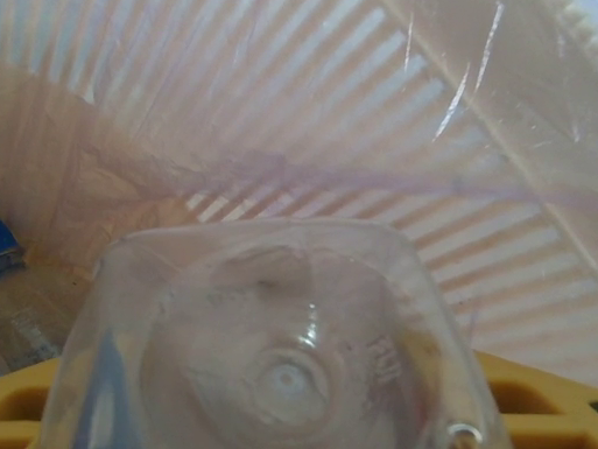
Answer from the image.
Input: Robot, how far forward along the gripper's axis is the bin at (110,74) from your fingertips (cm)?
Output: 4.7 cm
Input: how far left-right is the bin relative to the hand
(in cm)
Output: 3.9 cm left
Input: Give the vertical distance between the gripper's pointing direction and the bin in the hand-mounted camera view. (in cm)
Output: 4.7 cm up
